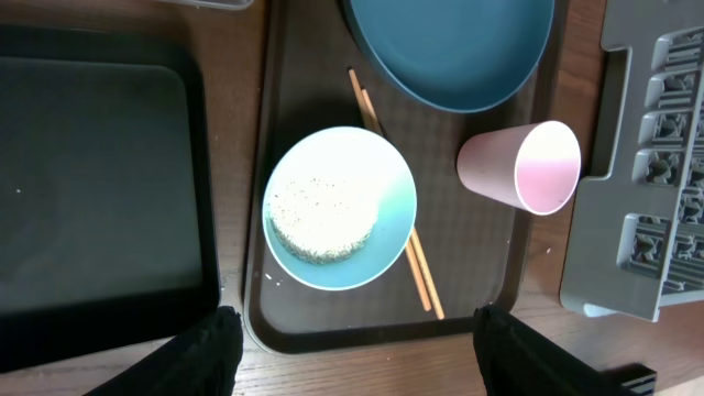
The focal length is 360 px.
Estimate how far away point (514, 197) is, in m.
0.284
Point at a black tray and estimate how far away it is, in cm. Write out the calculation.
Position in the image: (111, 284)
Opposite edges: (109, 348), (110, 34)
Size in pixels = sqrt((110 - 109)^2 + (348 - 34)^2) = 314 px
Actual size: about 20.3 cm
Depth = focal length * actual size / size in pixels = 360 * 20.3 / 314 = 23.3 cm
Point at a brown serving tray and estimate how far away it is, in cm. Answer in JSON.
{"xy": [304, 319], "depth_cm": 31.0}
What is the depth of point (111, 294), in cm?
24.6
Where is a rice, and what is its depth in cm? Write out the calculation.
Position in the image: (323, 212)
Opposite edges: (323, 177), (323, 263)
Size in pixels = 263 - 177 = 86 px
Actual size: about 7.0 cm
Depth = focal length * actual size / size in pixels = 360 * 7.0 / 86 = 29.3 cm
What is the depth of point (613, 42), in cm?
40.6
